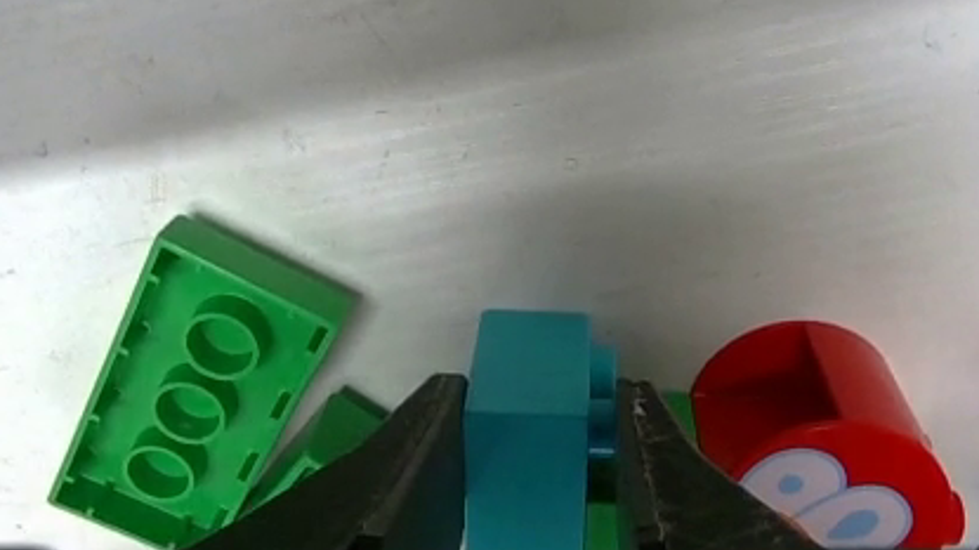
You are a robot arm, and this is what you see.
**From the camera's view, to reach the green brick located at (227, 331), which way must the teal lego located at (541, 378) travel horizontally?**
left

**Does the green brick located at (227, 331) measure wider than 0.01m? Reply YES or NO.**
YES

